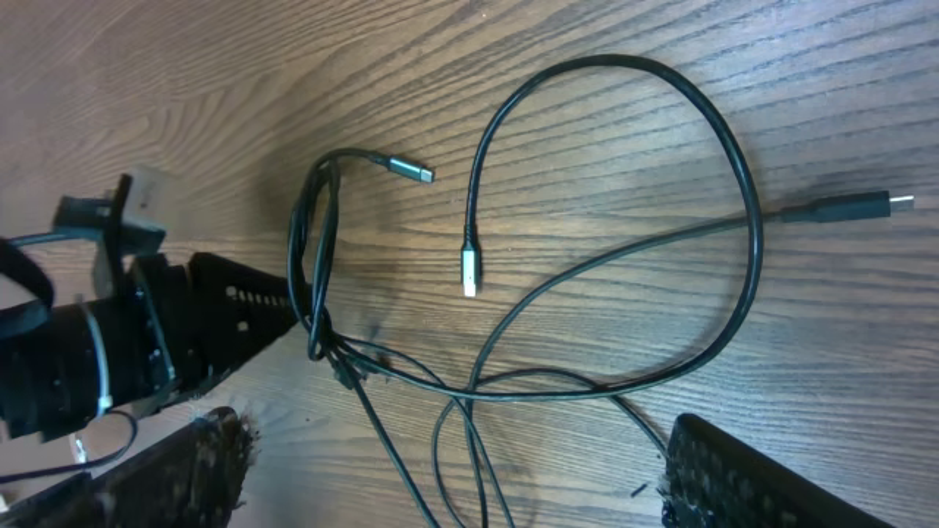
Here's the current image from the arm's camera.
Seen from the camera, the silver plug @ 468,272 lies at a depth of 29.0 centimetres.
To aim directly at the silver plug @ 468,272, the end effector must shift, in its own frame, down.
